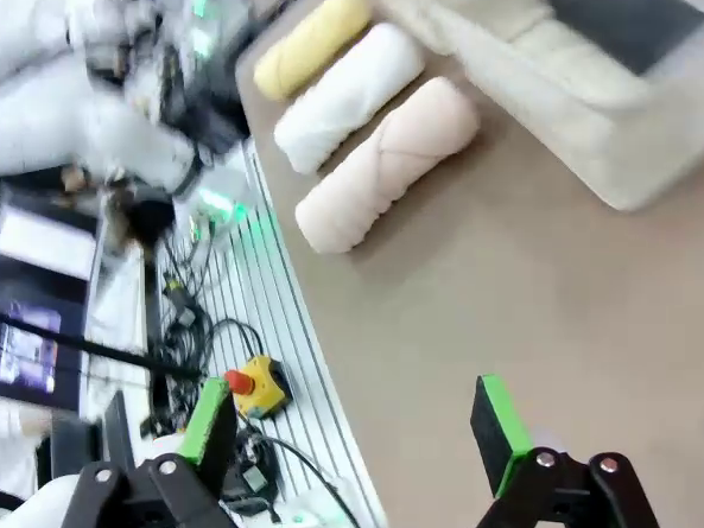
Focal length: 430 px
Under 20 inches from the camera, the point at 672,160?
Yes

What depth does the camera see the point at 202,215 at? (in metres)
I'd say 0.930 metres.

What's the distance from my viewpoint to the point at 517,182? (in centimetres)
It's 38.5 centimetres away.

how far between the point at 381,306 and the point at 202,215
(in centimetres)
The distance is about 63.6 centimetres.

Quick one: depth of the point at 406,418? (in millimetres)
Roughly 372 millimetres from the viewpoint.

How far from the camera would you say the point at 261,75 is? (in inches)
Looks like 26.2 inches.

